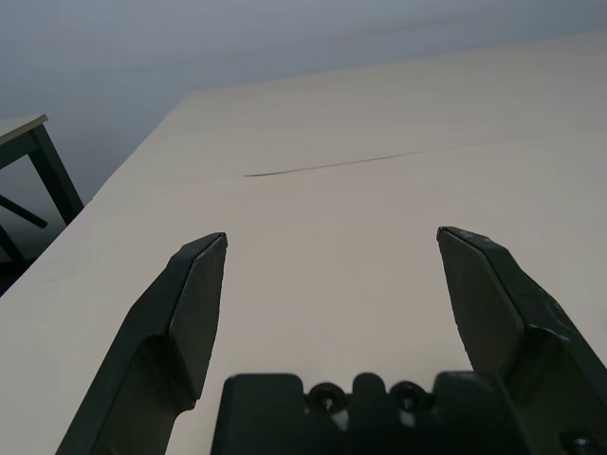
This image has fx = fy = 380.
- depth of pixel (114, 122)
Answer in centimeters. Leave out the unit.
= 96.4
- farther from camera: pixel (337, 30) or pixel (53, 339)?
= pixel (337, 30)
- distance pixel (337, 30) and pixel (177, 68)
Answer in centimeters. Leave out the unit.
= 37.5
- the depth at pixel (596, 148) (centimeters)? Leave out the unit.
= 35.1
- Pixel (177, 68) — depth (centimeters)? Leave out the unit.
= 86.7
